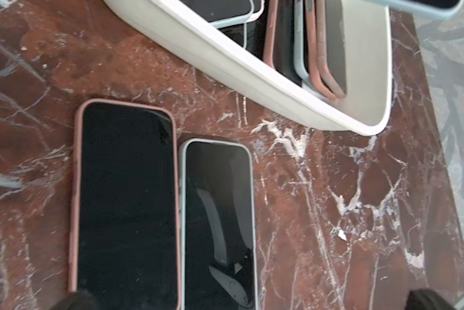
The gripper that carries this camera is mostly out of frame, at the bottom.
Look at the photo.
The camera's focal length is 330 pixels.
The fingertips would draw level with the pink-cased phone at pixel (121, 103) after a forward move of 16 centimetres.
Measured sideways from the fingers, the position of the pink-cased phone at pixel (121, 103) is 10 centimetres to the left.
